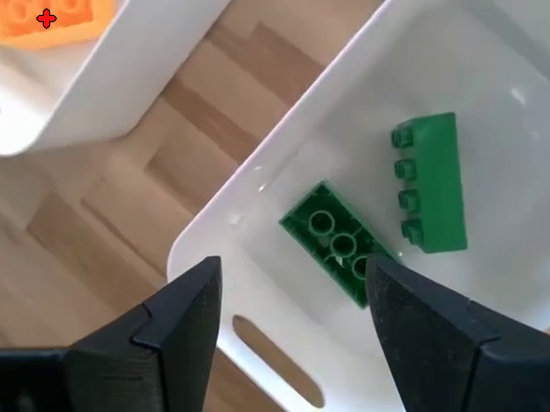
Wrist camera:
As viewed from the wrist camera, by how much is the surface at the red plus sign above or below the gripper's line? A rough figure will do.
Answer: Up by 82 millimetres.
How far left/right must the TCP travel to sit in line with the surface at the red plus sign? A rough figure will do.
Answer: Left by 132 millimetres.
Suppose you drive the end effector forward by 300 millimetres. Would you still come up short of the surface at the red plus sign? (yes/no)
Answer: No.
